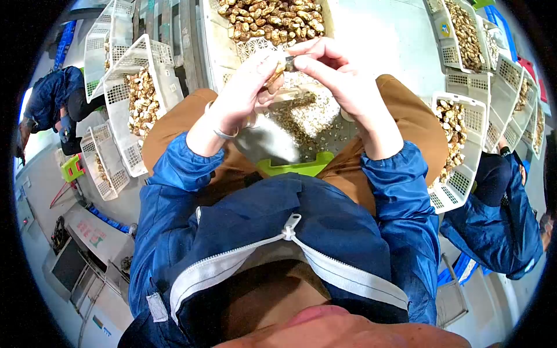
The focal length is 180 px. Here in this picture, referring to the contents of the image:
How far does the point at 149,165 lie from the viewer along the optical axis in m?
0.32

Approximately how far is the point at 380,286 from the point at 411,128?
0.29 metres

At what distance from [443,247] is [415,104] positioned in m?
1.83

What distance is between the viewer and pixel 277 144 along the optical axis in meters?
0.82

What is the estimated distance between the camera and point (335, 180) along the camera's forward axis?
0.40 meters

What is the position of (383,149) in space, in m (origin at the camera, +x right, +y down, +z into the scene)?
(0.128, -0.035, 0.216)

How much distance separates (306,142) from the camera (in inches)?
31.25

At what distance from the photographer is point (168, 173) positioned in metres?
0.25

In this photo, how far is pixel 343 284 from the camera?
0.09m

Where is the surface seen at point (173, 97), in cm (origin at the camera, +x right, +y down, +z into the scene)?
(-39.6, -26.7, 47.6)

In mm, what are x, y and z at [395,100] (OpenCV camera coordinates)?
(255, -176, 342)

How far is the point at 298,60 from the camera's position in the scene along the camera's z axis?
18.1cm

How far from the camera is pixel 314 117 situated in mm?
736

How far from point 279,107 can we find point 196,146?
0.56 metres

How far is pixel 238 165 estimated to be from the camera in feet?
1.39

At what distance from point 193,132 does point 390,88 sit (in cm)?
47.4

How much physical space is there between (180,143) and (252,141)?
0.59 meters
